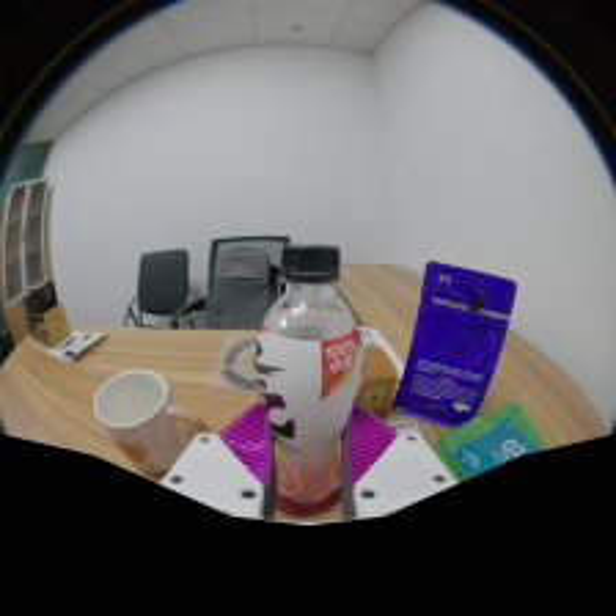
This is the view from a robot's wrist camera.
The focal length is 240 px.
> Which of point <193, 281> and point <199, 375> is at the greater distance from the camera? Reply in plain English.
Measured from the camera, the farther of point <193, 281> and point <199, 375> is point <193, 281>.
> Roughly how far is point <419, 229> from point <507, 290> in the actual scene (centimetres)? Reply in plain English.
The Euclidean distance from point <419, 229> to point <507, 290> measures 100.2cm.
> What's the distance between point <240, 235> and point <314, 213> (centimetres)? Reply in plain English.
The real-world distance between point <240, 235> and point <314, 213> is approximately 50.5cm.
